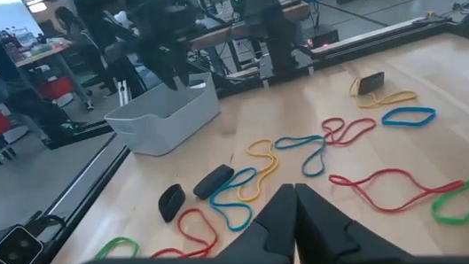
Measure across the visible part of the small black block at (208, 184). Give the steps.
Real span ~ 5.6 cm
Edges: (197, 195), (229, 167)
Span in the image = sqrt((229 - 197)**2 + (195 - 167)**2) = 43 px
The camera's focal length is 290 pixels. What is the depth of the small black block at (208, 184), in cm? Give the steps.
Distance = focal length * real span / span in the image = 290 * 5.6 / 43 = 37.8 cm
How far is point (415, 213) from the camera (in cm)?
25.9
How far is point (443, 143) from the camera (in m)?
0.327
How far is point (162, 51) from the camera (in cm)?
46.8
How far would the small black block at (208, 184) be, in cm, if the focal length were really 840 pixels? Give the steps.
Distance = focal length * real span / span in the image = 840 * 5.6 / 43 = 109.4 cm
